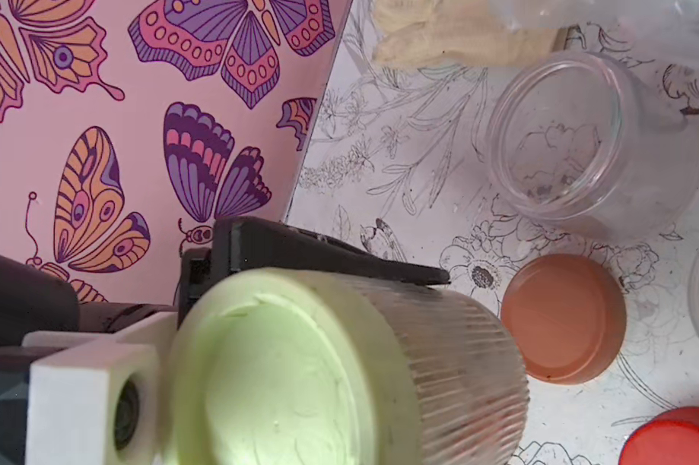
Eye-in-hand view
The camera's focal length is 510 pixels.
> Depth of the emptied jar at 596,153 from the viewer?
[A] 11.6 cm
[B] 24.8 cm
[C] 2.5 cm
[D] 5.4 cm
B
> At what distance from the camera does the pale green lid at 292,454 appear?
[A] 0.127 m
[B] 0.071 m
A
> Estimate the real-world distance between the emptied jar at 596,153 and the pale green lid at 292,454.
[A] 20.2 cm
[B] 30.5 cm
A
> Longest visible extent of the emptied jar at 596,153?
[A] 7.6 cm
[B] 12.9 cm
B
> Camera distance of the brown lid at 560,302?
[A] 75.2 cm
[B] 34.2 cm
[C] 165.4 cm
B
